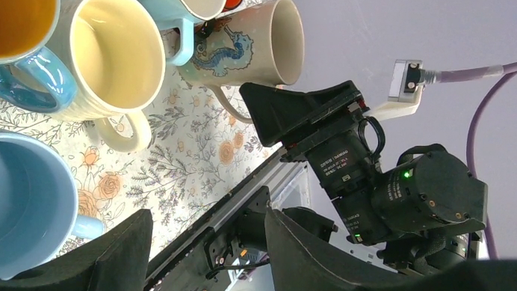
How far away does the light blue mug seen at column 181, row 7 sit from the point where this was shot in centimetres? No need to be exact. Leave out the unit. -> 26
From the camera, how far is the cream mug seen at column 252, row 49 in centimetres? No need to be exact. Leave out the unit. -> 34
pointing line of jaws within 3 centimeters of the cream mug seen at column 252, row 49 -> Nope
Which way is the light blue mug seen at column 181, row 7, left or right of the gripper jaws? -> left
